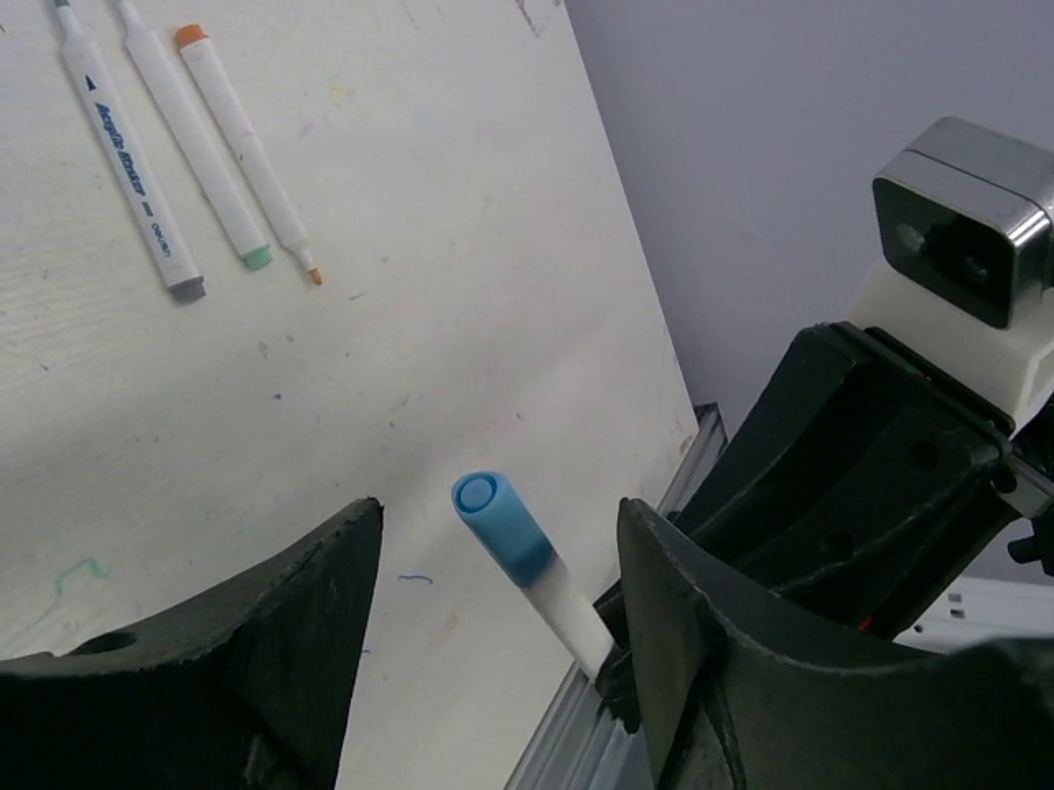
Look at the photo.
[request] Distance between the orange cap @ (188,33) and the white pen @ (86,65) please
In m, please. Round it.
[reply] approx 0.05 meters
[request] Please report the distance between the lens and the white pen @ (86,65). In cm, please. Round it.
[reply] About 22 centimeters.
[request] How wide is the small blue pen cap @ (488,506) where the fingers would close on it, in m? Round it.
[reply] Around 0.01 meters, I'd say.
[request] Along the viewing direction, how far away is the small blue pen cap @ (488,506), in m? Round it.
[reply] 0.13 meters.
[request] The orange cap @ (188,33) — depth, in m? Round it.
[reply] Looks like 0.26 meters.
